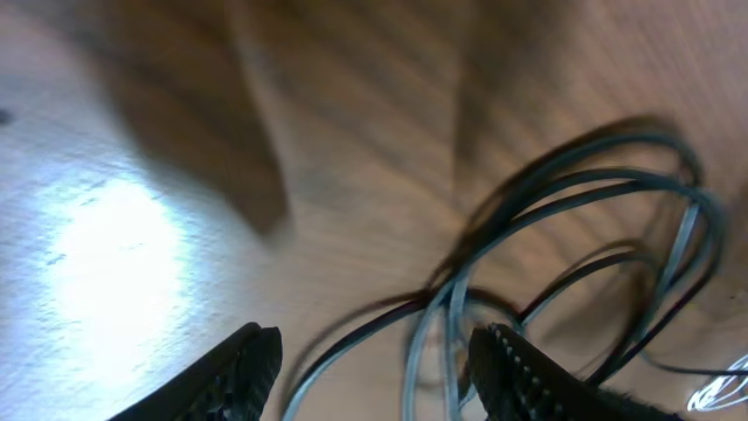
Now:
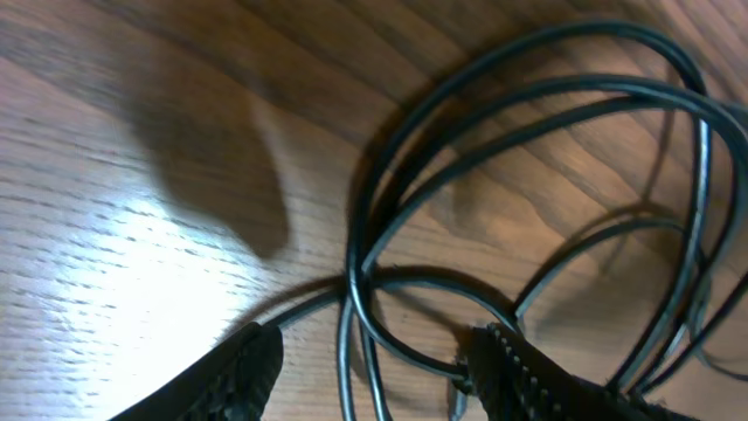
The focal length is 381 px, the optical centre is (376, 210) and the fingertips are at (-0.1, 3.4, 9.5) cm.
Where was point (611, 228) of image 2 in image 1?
[602, 260]
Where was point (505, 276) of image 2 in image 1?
[521, 294]
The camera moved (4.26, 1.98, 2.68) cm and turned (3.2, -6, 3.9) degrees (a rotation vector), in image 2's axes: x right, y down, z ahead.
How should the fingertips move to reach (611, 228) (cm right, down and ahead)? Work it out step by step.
In image 1: (602, 260)
Lens distortion: small
With the camera's turn undone = (602, 260) rotated by (-3.2, 6, -3.9) degrees = (666, 268)
Parallax in x = 666 - 611 = 55 px
Pixels from centre = 666 - 376 = 290 px
Depth = (focal length · move right - pixels from centre · move ahead) / parallax = (381 · 4.26 - 290 · 2.68) / 55 = (1623.06 - 777.2) / 55 = 845.86 / 55 = 15.4 cm
Right of the camera = (x - centre x) · depth / focal length = (611 - 376) · 15.4 / 381 = 9.5 cm
Down from the camera = (y - centre y) · depth / focal length = (228 - 210) · 15.4 / 381 = 0.7 cm
Offset = (right, down, depth) - fingertips = (9.5, 0.7, 15.4) - (-0.1, 3.4, 9.5) = (9.6, -2.7, 5.9) cm
Is that point where the fingertips would close? no
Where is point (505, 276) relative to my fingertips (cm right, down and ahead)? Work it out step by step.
In image 1: (521, 294)
Lens distortion: small
With the camera's turn undone = (521, 294) rotated by (-3.2, 6, -3.9) degrees = (578, 309)
Parallax in x = 578 - 505 = 73 px
Pixels from centre = 578 - 376 = 202 px
Depth = (focal length · move right - pixels from centre · move ahead) / parallax = (381 · 4.26 - 202 · 2.68) / 73 = (1623.06 - 541.36) / 73 = 1081.7 / 73 = 14.8 cm
Right of the camera = (x - centre x) · depth / focal length = (505 - 376) · 14.8 / 381 = 5.0 cm
Down from the camera = (y - centre y) · depth / focal length = (276 - 210) · 14.8 / 381 = 2.6 cm
Offset = (right, down, depth) - fingertips = (5.0, 2.6, 14.8) - (-0.1, 3.4, 9.5) = (5.1, -0.8, 5.3) cm
Is that point where the fingertips would close? no
